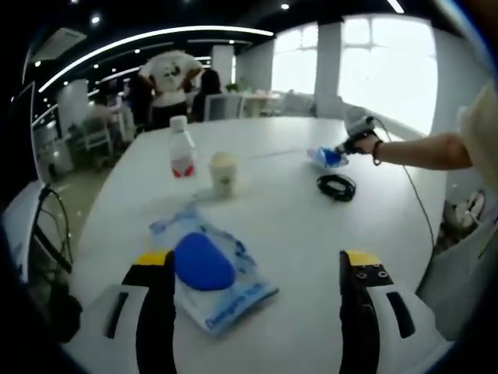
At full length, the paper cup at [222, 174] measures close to 8.4 cm.
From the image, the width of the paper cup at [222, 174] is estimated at 5.1 cm.
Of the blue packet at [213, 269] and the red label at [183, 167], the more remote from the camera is the red label.
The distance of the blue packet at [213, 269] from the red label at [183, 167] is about 18.5 cm.
